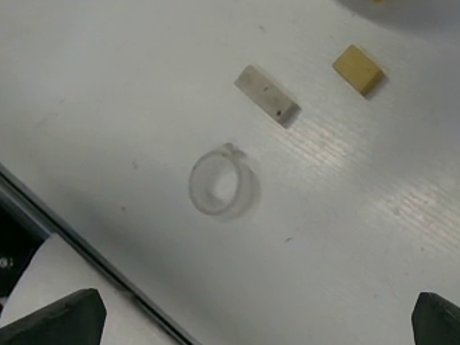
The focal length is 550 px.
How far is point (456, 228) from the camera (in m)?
0.367
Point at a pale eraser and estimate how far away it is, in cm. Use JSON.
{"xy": [268, 95], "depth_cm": 43.6}
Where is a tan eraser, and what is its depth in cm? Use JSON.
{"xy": [357, 68], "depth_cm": 39.9}
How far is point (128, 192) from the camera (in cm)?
48.4
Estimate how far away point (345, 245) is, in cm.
39.7
